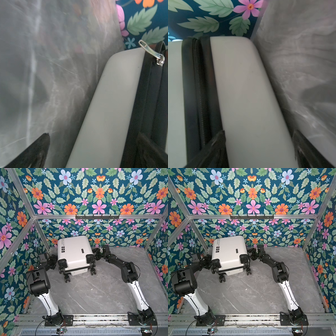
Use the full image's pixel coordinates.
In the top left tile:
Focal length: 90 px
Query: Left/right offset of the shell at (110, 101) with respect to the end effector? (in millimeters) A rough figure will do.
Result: 25 to the right
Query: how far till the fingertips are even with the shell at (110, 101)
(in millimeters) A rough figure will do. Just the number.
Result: 53
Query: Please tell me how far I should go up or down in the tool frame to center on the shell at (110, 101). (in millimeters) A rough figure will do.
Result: 4 up
